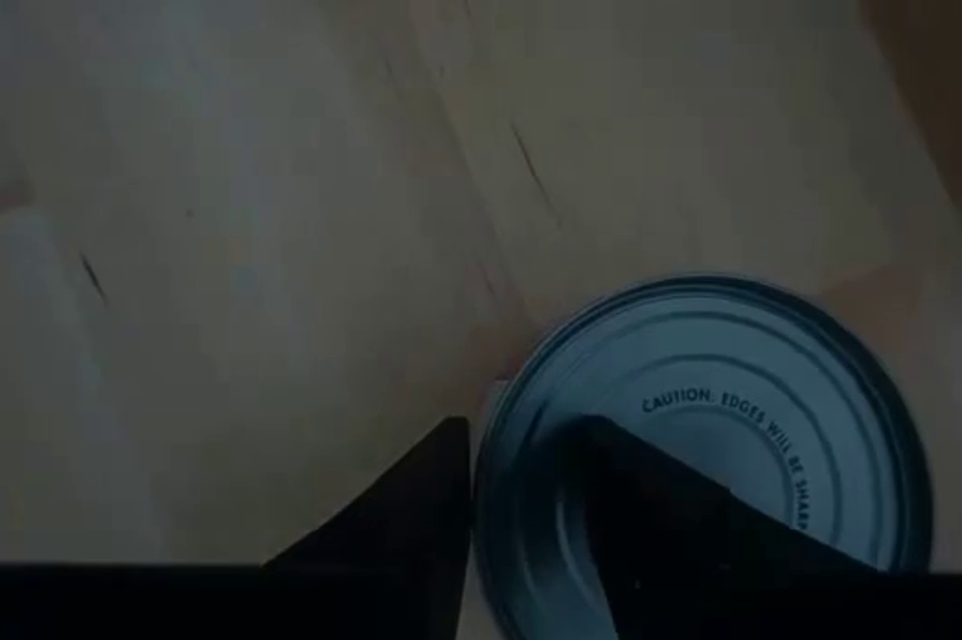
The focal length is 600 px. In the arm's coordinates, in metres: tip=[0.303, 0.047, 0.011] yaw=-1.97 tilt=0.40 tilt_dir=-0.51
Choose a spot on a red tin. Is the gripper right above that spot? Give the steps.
Red tin: at (714, 458)
Where the gripper would land: (526, 433)
Error right in the picture ≈ 0.033 m
Error up in the picture ≈ -0.004 m
Picture right, in the arm's axes = (cos(yaw), sin(yaw)) = (cos(-1.97), sin(-1.97)) = (-0.389, -0.921)
Picture up, in the arm's axes = (-sin(yaw), cos(yaw)) = (0.921, -0.389)
Move = error right × picture right + error up × picture up = 0.033 × (-0.389, -0.921) + (-0.004) × (0.921, -0.389) = (-0.017, -0.029) m
Target = tip + move = (0.303, 0.047) + (-0.017, -0.029) = (0.286, 0.018) m
Length of the move = √((-0.017)² + (-0.029)²) = 0.034 m
Lined up (within 0.02 m)? 0.034 ≥ 0.02, so no
